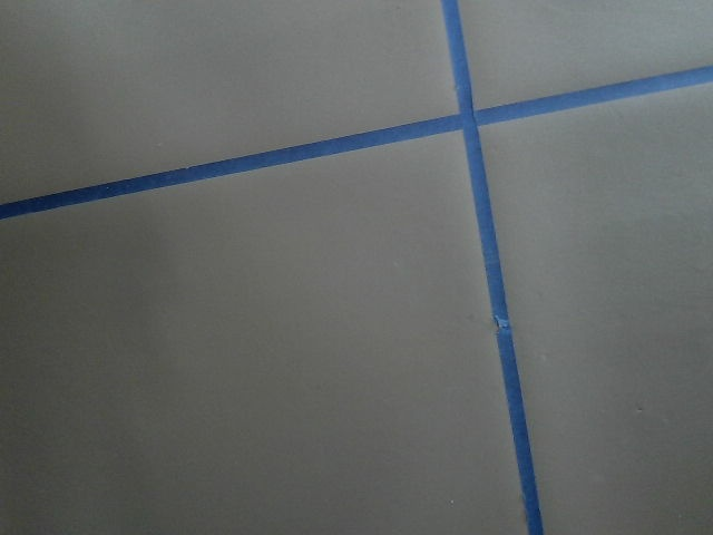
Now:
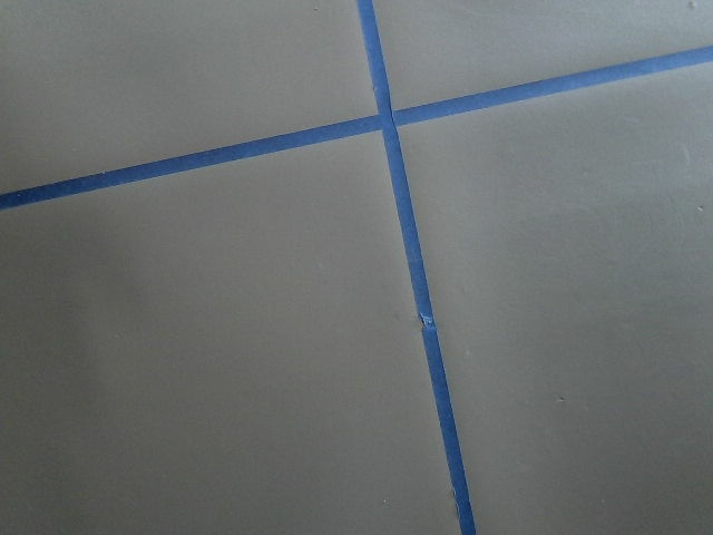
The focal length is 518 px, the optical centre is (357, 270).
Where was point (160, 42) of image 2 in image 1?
[245, 41]
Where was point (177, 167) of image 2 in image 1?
[258, 164]
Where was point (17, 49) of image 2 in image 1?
[108, 47]
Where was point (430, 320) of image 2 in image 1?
[505, 323]
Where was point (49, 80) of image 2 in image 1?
[138, 77]
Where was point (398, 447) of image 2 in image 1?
[467, 449]
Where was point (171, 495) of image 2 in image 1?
[241, 483]
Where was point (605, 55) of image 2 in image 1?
[701, 54]
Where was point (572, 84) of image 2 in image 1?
[664, 84]
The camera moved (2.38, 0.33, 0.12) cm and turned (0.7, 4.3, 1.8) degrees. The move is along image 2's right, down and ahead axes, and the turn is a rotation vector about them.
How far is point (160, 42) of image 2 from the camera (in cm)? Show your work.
In image 1: (245, 41)
Lens distortion: small
Corrected for the turn = (245, 41) rotated by (-0.7, -4.3, -1.8) degrees = (197, 48)
Disparity in x = 197 - 160 = 37 px
Pixels from centre = 197 - 357 = -160 px
Depth = (focal length * move right - pixels from centre * move ahead) / disparity = (518 * 2.38 - (-160) * 0.12) / 37 = (1232.84 - (-19.2)) / 37 = 1252.04 / 37 = 33.8 cm
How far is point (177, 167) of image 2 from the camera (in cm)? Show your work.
In image 1: (258, 164)
Lens distortion: small
Corrected for the turn = (258, 164) rotated by (-0.7, -4.3, -1.8) degrees = (214, 173)
Disparity in x = 214 - 177 = 37 px
Pixels from centre = 214 - 357 = -143 px
Depth = (focal length * move right - pixels from centre * move ahead) / disparity = (518 * 2.38 - (-143) * 0.12) / 37 = (1232.84 - (-17.16)) / 37 = 1250 / 37 = 33.8 cm
